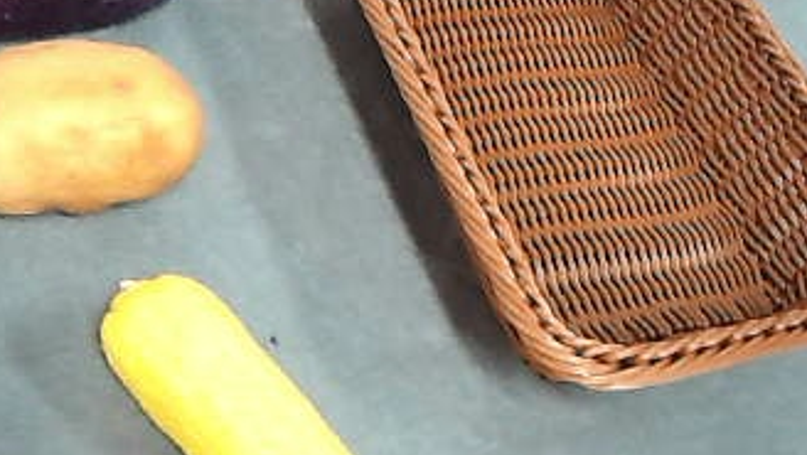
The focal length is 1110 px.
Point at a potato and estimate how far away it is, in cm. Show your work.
Location: (55, 124)
Edges: (68, 40), (68, 212)
Size in the image = 212 - 40 = 172 px
Actual size ≈ 6.2 cm
Depth = focal length * actual size / size in the image = 1110 * 6.2 / 172 = 40.0 cm
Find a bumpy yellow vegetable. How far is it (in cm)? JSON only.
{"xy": [175, 340], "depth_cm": 36.4}
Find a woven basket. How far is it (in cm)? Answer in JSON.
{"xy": [672, 215], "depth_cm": 51.0}
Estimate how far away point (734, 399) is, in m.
0.47
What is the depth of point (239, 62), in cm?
49.8
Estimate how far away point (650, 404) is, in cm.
45.8
